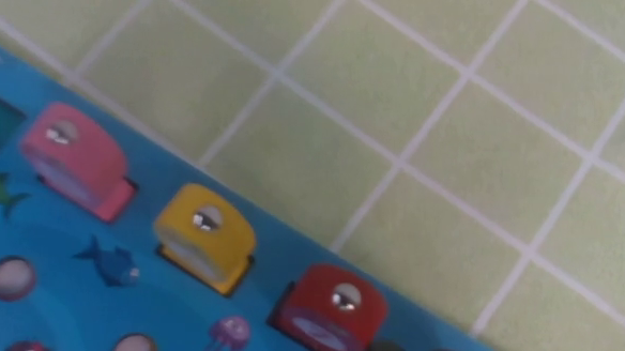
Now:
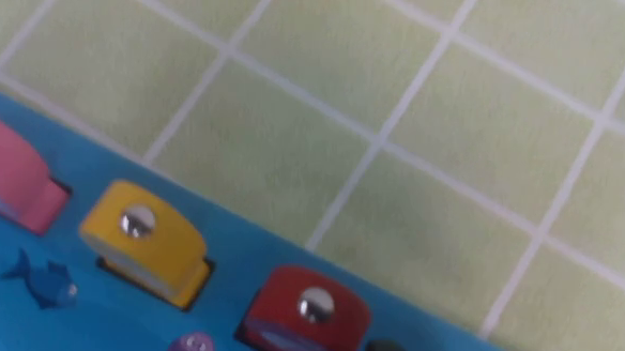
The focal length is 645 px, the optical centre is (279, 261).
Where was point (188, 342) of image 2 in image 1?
[228, 324]
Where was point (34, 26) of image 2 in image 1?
[108, 38]
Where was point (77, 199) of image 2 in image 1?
[143, 195]
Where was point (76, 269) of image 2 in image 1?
[139, 254]
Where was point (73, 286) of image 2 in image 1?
[135, 269]
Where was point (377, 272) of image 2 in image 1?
[389, 275]
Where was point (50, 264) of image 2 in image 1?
[117, 249]
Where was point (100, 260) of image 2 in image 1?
[159, 248]
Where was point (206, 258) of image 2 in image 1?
[250, 253]
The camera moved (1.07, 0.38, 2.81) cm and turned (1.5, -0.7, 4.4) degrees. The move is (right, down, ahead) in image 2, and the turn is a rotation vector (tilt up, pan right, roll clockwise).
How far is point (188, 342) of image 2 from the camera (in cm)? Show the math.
In image 1: (228, 324)
Lens distortion: small
Without the rotation = (228, 324) rotated by (-1.5, 0.7, -4.4) degrees = (241, 344)
Parallax in x = 241 − 188 = 53 px
Pixels from centre = 241 − 279 = -38 px
Depth = (focal length × move right − pixels from centre × move ahead) / parallax = (645 × 1.07 − (-38) × 2.81) / 53 = (690.15 − (-106.78)) / 53 = 796.93 / 53 = 15.0 cm
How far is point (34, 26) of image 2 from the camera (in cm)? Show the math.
In image 1: (108, 38)
Lens distortion: small
Without the rotation = (108, 38) rotated by (-1.5, 0.7, -4.4) degrees = (102, 71)
Parallax in x = 102 − 34 = 68 px
Pixels from centre = 102 − 279 = -177 px
Depth = (focal length × move right − pixels from centre × move ahead) / parallax = (645 × 1.07 − (-177) × 2.81) / 68 = (690.15 − (-497.37)) / 68 = 1187.52 / 68 = 17.5 cm
